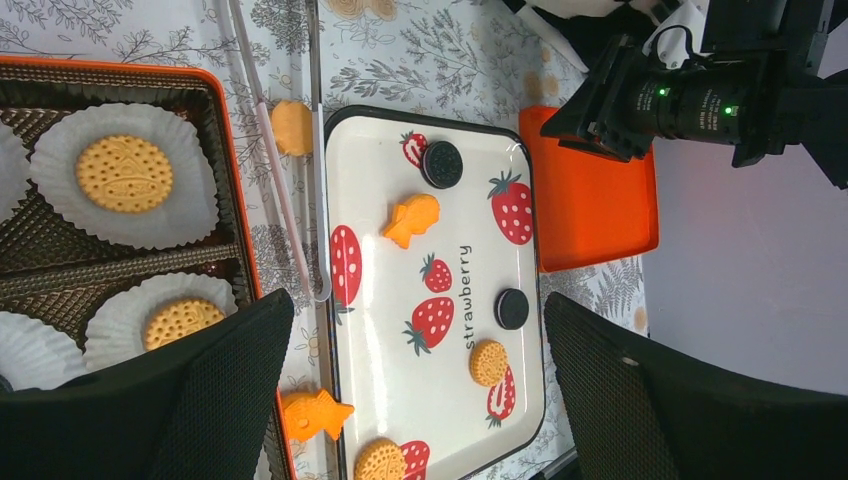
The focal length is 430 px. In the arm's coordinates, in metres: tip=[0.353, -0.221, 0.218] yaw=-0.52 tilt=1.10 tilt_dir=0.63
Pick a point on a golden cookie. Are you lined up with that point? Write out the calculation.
Golden cookie: pixel (125, 174)
Spot straight below the gripper: (240, 286)
Gap right in the image ≈ -0.075 m
Gap up in the image ≈ 0.068 m
Image right, in the arm's axes = (cos(yaw), sin(yaw)) = (cos(-0.52), sin(-0.52)) = (0.868, -0.497)
Image up, in the arm's axes = (-sin(yaw), cos(yaw)) = (0.497, 0.868)
Move = gap right × image right + gap up × image up = -0.075 × (0.868, -0.497) + 0.068 × (0.497, 0.868) = (-0.031, 0.096) m
Target = tip + move = (0.353, -0.221) + (-0.031, 0.096) = (0.322, -0.125) m
Distance to move = √((-0.031)² + 0.096²) = 0.101 m
Lined up (within 0.02 m)? 0.101 ≥ 0.02, so no
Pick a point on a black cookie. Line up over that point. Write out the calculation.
Black cookie: pixel (443, 159)
Spot straight below the gripper: (240, 286)
Gap right in the image ≈ 0.182 m
Gap up in the image ≈ 0.123 m
Image right, in the arm's axes = (cos(yaw), sin(yaw)) = (cos(-0.52), sin(-0.52)) = (0.868, -0.497)
Image up, in the arm's axes = (-sin(yaw), cos(yaw)) = (0.497, 0.868)
Move = gap right × image right + gap up × image up = 0.182 × (0.868, -0.497) + 0.123 × (0.497, 0.868) = (0.219, 0.016) m
Target = tip + move = (0.353, -0.221) + (0.219, 0.016) = (0.572, -0.205) m
Distance to move = √(0.219² + 0.016²) = 0.220 m
Already lined up (within 0.02 m)? 0.220 ≥ 0.02, so no
